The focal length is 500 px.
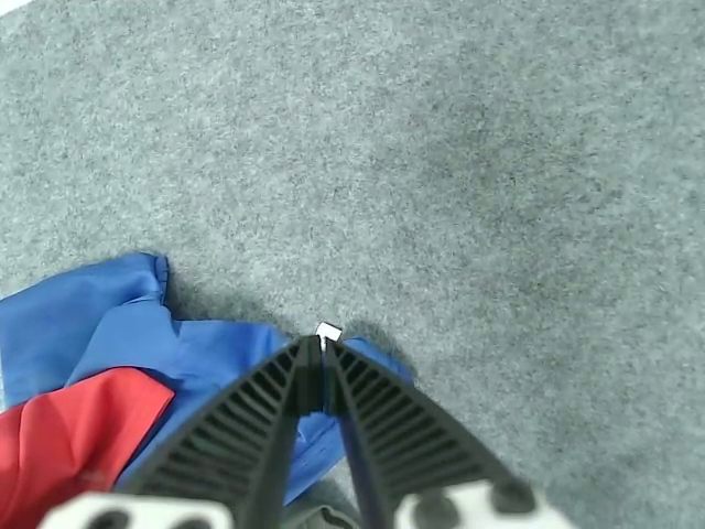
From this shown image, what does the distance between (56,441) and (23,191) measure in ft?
0.568

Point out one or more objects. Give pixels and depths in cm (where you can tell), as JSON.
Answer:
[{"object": "red shirt", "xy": [66, 430], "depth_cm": 24.7}, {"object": "blue shirt", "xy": [110, 320], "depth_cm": 27.6}, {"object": "grey table", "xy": [497, 164], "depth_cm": 28.2}, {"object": "little white tag", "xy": [327, 331]}]

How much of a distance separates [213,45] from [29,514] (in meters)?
0.274

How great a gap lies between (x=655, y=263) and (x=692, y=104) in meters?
0.090

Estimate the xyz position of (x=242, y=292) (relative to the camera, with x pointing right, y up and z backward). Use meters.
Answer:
(-0.064, -0.016, -0.297)

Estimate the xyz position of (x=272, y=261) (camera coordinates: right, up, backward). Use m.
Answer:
(-0.046, 0.003, -0.296)

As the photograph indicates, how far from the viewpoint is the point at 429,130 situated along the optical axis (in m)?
0.290

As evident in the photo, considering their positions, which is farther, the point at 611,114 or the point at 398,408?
the point at 611,114

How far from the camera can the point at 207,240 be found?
303 millimetres

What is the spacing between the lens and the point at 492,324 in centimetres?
27.5

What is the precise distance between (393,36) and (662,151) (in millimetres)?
164

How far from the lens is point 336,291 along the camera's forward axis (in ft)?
0.948

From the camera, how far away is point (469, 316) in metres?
0.277

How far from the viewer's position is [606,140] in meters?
0.275

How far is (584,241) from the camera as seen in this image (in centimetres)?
27.2

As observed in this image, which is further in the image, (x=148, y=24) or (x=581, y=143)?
(x=148, y=24)

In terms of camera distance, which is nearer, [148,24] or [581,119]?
[581,119]

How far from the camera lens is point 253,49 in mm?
311
